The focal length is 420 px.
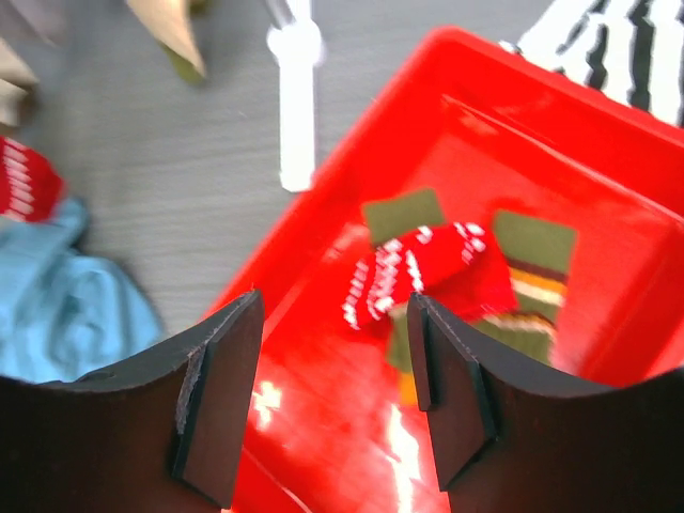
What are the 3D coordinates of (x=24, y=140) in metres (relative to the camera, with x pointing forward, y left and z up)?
(0.554, 0.428, 0.155)

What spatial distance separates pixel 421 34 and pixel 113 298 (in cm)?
43.3

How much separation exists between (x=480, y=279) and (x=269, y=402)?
22.1cm

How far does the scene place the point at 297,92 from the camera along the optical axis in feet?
1.496

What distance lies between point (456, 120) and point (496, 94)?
0.164 feet

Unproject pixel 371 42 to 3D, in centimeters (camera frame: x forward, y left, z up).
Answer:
(47.6, -3.2, 24.5)

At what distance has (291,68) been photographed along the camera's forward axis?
1.527ft

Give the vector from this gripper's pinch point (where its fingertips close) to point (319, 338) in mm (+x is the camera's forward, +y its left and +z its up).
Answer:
(246, 20, -60)

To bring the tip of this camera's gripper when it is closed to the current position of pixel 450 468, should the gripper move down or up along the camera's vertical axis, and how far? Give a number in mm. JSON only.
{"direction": "down", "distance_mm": 34}

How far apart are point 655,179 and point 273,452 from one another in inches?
15.91

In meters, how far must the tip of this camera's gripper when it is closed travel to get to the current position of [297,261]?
0.241

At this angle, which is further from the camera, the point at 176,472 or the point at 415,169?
the point at 415,169

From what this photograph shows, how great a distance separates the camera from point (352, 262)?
0.408 meters

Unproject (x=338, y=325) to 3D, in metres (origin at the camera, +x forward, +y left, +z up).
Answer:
(0.395, 0.005, -0.065)

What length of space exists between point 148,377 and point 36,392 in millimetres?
32

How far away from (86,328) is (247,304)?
1.209 feet

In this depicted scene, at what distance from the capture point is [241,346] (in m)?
0.119

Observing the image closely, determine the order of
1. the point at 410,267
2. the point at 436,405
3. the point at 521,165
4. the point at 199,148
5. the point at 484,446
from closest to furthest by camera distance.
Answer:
the point at 484,446 < the point at 436,405 < the point at 410,267 < the point at 521,165 < the point at 199,148

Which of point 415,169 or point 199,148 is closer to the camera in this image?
point 415,169

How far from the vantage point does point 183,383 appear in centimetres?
7.8

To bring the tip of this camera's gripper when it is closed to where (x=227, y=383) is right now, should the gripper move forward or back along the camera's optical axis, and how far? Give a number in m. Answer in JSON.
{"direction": "back", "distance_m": 0.044}

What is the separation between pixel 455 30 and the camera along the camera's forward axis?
368 mm

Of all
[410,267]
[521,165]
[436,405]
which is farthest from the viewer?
[521,165]

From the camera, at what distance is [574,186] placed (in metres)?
0.385

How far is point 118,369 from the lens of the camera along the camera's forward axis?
0.261 ft

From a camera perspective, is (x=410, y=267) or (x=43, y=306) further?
(x=43, y=306)

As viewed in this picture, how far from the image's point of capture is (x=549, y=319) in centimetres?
35.5
